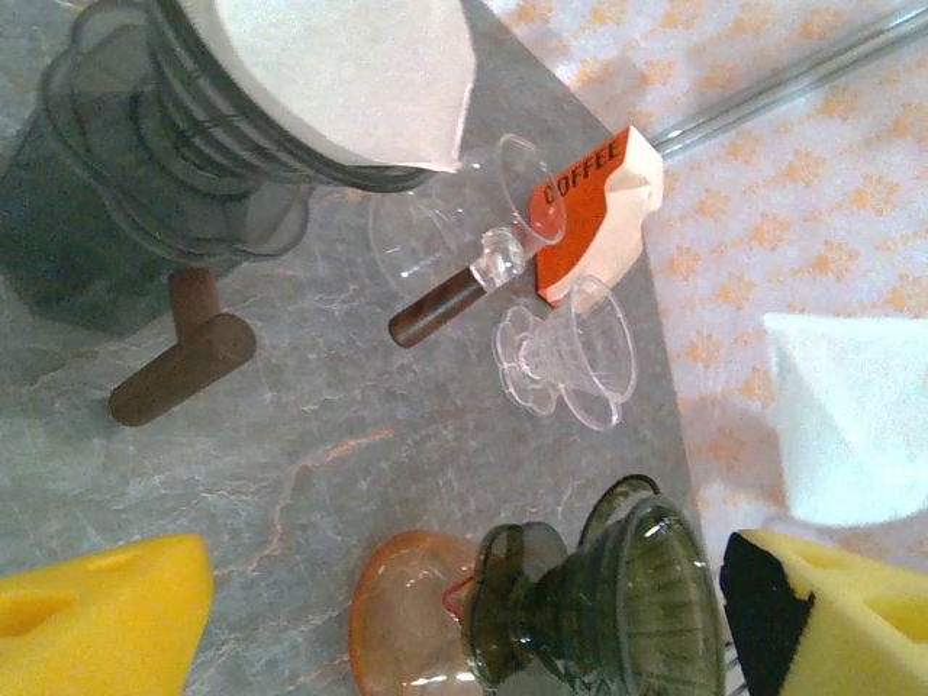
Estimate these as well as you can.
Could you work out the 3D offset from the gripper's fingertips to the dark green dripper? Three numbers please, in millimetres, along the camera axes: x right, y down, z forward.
(56, 61, 110)
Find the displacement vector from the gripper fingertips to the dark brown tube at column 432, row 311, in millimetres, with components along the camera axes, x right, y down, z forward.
(-15, -57, 244)
